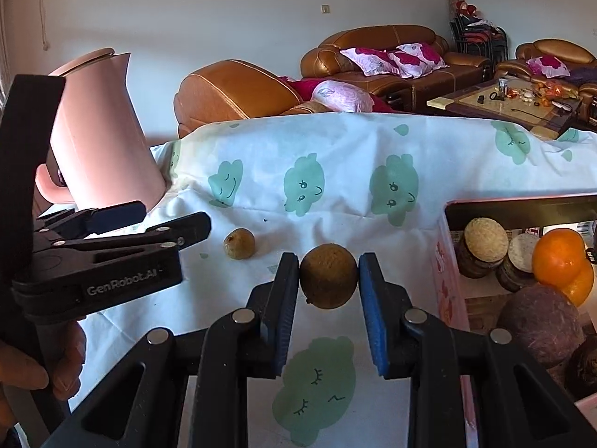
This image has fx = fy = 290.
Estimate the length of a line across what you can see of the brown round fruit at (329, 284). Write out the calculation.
Real span ≈ 2.9 cm
Opposite edges: (325, 243), (332, 309)
Span in pixels = √((332 - 325)² + (309 - 243)²) = 66 px
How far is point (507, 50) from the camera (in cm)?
319.1
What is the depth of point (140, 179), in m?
0.308
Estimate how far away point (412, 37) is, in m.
2.843
